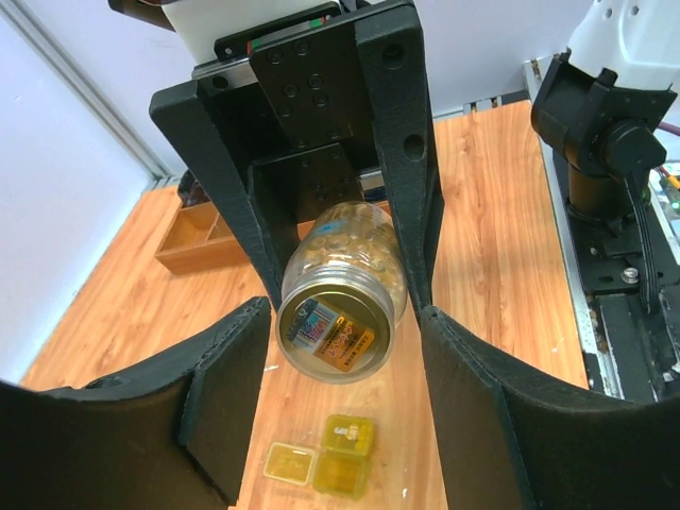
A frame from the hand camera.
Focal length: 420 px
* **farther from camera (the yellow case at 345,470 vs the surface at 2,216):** The surface at 2,216.
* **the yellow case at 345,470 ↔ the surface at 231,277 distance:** 0.306 meters.
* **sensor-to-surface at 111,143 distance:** 0.804 meters.
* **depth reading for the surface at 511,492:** 0.069 meters.
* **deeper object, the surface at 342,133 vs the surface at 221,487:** The surface at 342,133.
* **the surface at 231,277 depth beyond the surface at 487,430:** 0.476 meters.
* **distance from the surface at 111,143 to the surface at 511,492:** 0.921 meters.
